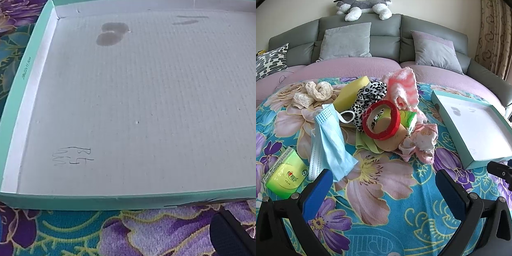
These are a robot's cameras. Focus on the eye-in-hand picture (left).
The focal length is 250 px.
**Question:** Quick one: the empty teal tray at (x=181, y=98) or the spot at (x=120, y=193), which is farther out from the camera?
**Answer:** empty teal tray at (x=181, y=98)

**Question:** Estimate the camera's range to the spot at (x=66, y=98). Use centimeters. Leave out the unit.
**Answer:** 19.7

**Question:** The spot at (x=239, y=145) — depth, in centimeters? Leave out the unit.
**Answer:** 16.3

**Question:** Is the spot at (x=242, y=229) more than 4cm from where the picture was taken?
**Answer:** Yep

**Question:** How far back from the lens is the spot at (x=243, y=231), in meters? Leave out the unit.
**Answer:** 0.085

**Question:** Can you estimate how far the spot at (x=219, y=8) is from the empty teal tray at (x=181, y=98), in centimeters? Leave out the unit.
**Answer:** 15.6

